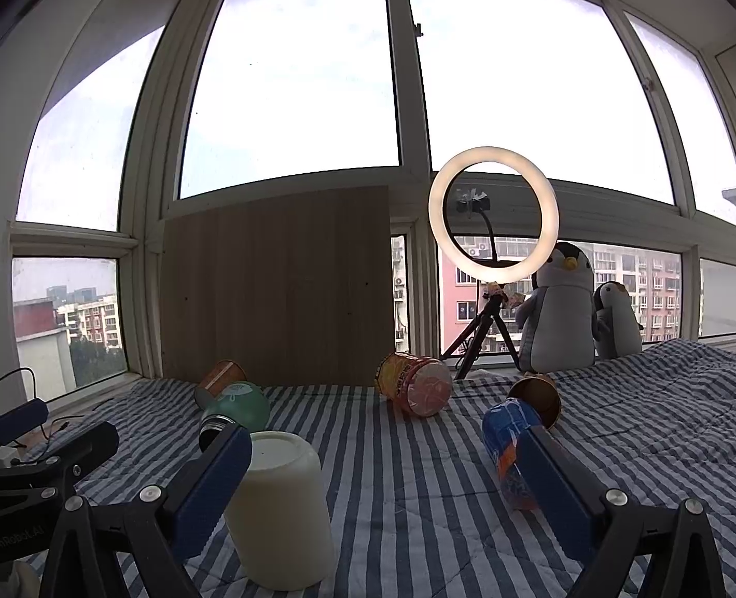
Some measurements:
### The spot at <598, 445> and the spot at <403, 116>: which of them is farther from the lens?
the spot at <403, 116>

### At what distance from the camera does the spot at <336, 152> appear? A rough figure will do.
0.68 m

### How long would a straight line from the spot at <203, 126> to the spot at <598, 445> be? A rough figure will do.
1.06 m

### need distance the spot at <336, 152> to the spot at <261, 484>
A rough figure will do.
0.70 m

